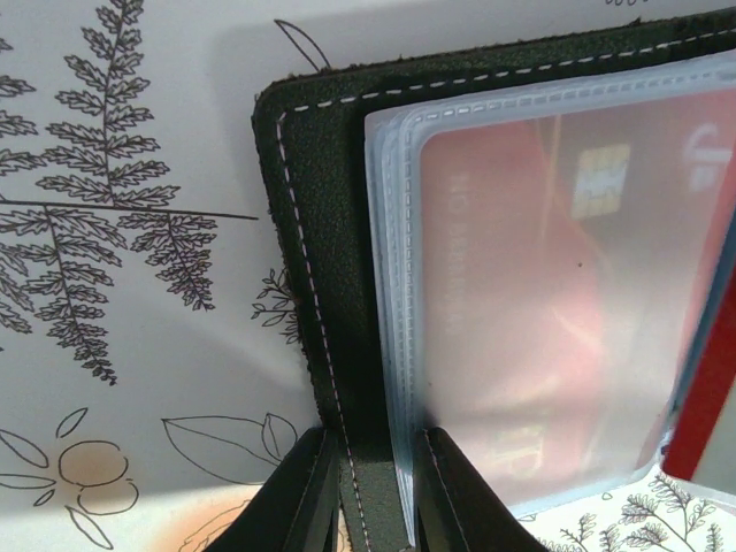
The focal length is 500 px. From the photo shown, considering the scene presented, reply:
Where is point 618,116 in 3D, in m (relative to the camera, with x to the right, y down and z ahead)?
(0.036, -0.023, 0.071)

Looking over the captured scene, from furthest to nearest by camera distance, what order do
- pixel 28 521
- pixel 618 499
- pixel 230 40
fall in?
pixel 618 499 → pixel 28 521 → pixel 230 40

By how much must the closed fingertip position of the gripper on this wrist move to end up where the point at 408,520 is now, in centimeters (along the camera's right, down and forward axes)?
(0.7, 1.7, 0.9)

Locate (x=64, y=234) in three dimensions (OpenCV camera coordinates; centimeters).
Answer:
(-4.1, -0.6, 6.7)

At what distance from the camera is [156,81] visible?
0.063 meters

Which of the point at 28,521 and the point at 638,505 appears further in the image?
the point at 638,505

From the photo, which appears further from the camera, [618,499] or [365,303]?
[618,499]

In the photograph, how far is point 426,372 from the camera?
8.5 cm

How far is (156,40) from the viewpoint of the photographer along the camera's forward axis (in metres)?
0.061

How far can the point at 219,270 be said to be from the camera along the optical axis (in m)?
0.076

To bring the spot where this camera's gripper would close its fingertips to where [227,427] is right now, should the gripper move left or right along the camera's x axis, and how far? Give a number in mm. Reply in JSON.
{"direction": "left", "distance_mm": 27}

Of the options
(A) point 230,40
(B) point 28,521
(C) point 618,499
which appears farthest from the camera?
(C) point 618,499

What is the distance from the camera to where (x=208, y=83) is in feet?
0.213

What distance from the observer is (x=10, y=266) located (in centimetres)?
6.7

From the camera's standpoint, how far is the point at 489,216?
7.3 cm

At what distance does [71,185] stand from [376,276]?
0.143 ft

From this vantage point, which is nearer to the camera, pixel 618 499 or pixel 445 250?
pixel 445 250

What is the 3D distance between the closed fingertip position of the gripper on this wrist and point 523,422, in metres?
0.029

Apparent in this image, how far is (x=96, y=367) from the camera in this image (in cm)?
7.6

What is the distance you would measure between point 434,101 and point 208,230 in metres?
0.037

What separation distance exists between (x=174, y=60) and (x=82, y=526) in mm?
81

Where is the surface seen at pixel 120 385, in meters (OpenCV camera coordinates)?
(-0.039, 0.017, 0.079)

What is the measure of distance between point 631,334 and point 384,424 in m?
0.049

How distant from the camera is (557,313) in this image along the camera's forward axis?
8.5 centimetres

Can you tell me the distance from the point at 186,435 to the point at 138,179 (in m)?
0.045

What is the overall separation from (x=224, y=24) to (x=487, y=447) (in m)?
0.085

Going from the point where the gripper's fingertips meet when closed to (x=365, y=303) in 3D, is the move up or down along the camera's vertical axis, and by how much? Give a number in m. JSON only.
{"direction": "up", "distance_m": 0.030}
